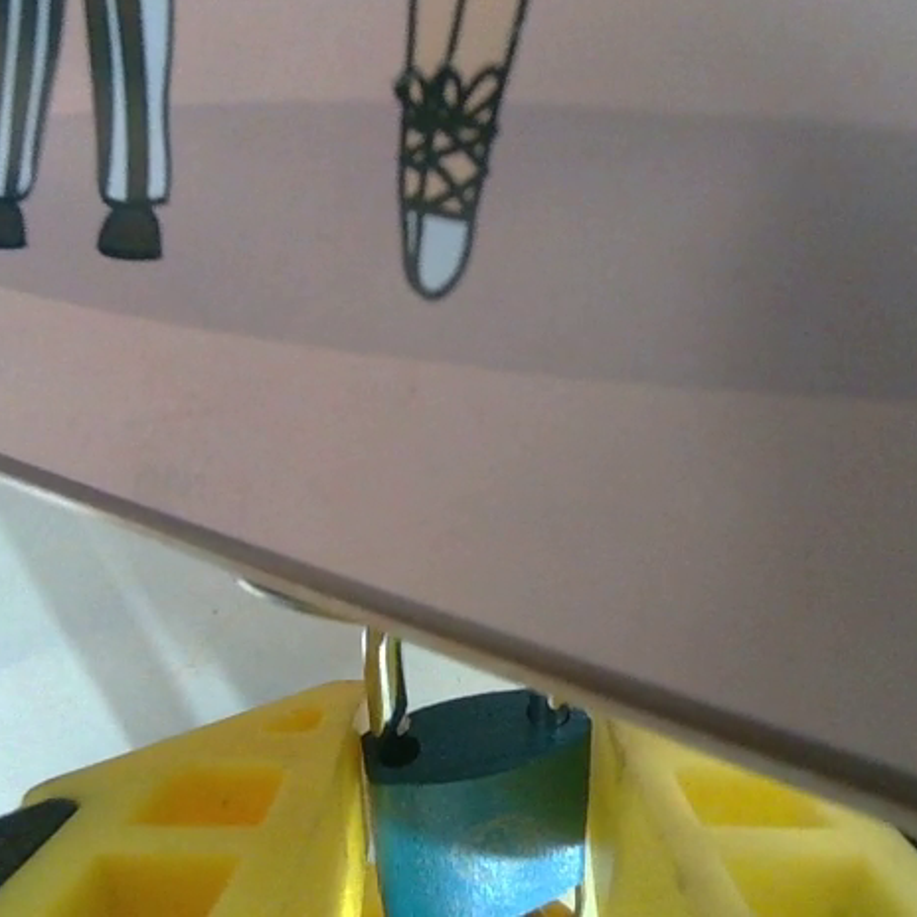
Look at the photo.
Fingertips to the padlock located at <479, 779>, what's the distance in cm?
Approx. 1.6 centimeters
